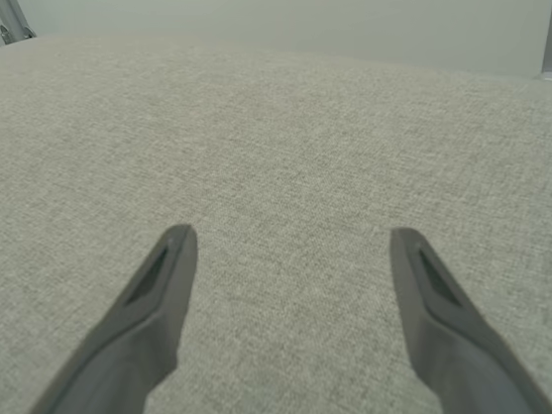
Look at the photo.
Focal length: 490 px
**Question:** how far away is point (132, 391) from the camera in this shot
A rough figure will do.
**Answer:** 7 centimetres or so.

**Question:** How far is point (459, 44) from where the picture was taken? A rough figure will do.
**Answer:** 54 centimetres.

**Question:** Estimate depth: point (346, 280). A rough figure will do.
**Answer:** Its depth is about 15 centimetres.

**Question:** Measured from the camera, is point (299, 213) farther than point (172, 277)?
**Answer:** Yes.

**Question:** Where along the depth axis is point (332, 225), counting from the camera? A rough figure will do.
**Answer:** 17 centimetres.

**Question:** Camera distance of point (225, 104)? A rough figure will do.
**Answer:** Looks like 26 centimetres.

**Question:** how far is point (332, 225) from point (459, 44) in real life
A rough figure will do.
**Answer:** Just about 45 centimetres.

